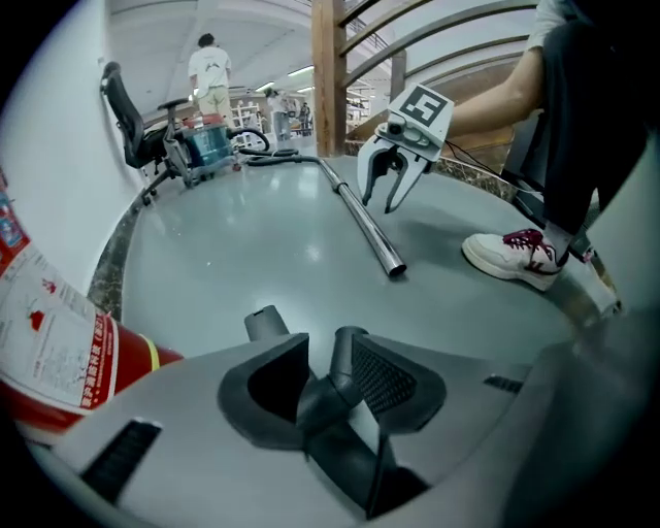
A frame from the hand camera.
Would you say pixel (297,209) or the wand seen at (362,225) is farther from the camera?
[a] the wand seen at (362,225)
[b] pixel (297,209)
[b]
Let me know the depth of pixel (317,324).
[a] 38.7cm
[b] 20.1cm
[b]
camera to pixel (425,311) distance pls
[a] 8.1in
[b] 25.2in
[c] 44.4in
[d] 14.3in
[a]
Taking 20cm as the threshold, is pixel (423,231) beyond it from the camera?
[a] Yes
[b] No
[a]
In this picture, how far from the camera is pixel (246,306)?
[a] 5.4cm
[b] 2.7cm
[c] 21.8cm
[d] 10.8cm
[c]
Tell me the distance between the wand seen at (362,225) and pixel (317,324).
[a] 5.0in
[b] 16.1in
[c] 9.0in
[c]
